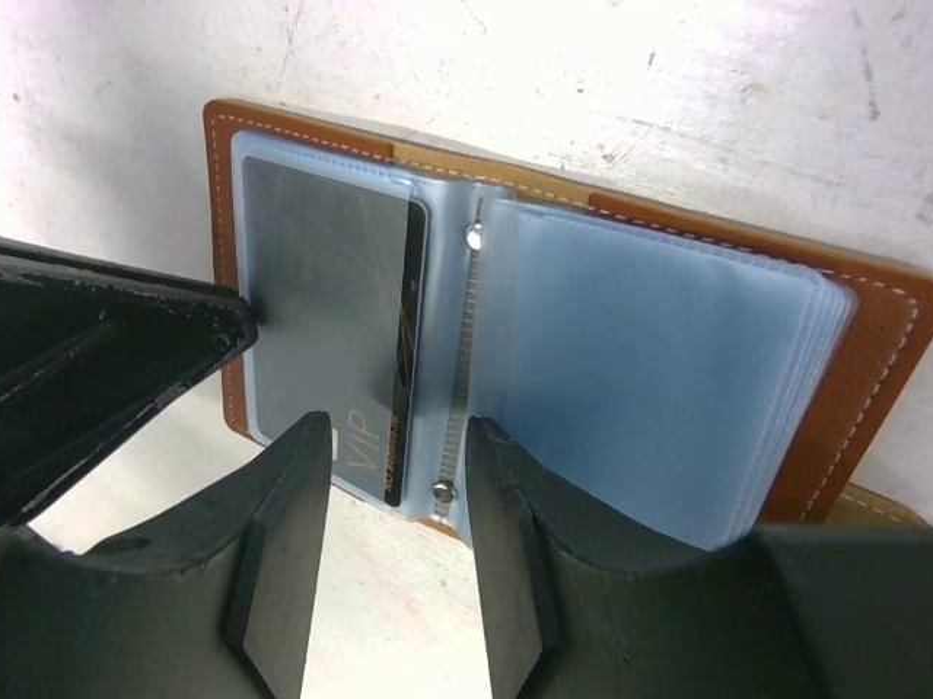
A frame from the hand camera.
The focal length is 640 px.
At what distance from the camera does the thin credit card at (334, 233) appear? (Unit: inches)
~5.9 in

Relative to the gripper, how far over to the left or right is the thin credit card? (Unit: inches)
left by 0.6 in

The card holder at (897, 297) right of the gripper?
yes

